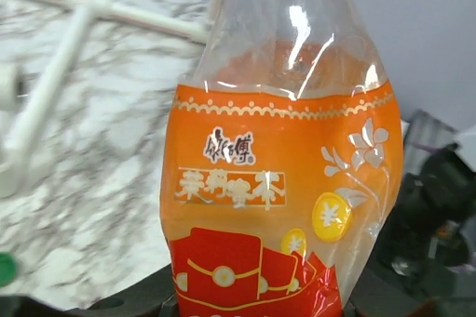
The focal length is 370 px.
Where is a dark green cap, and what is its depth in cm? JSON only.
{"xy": [1, 264], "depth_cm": 32.5}
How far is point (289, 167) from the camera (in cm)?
7.2
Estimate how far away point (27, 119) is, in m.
0.404
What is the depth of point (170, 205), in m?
0.071
